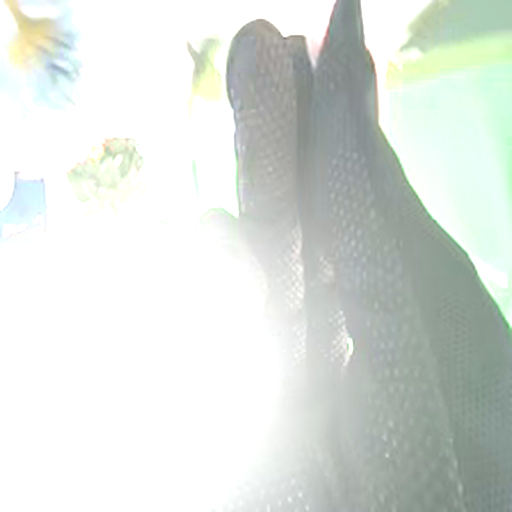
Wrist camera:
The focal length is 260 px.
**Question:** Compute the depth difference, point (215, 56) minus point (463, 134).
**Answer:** -84.7cm.

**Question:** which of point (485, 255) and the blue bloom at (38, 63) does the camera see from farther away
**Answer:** Point (485, 255).

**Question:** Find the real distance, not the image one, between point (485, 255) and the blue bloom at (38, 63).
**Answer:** 139.8cm.

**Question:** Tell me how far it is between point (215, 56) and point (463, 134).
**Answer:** 120.3cm.

